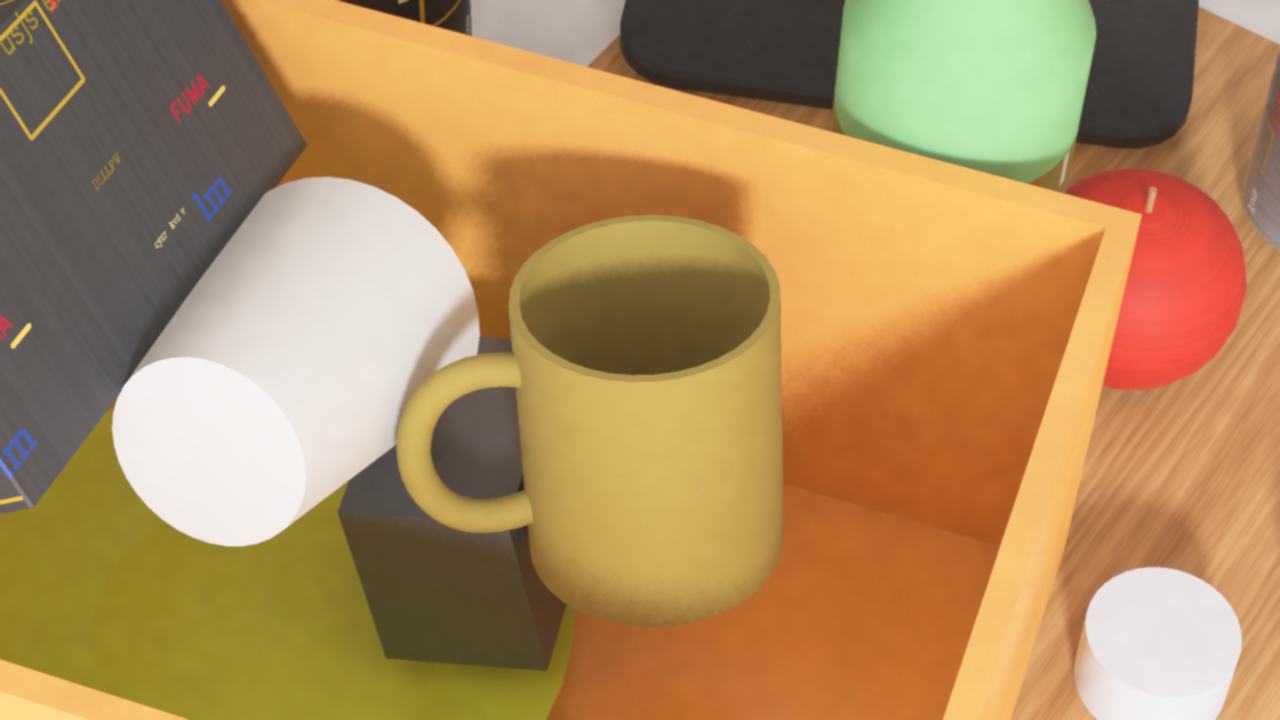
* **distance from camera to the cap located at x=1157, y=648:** 93 cm
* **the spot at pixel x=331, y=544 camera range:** 98 cm
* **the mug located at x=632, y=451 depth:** 82 cm
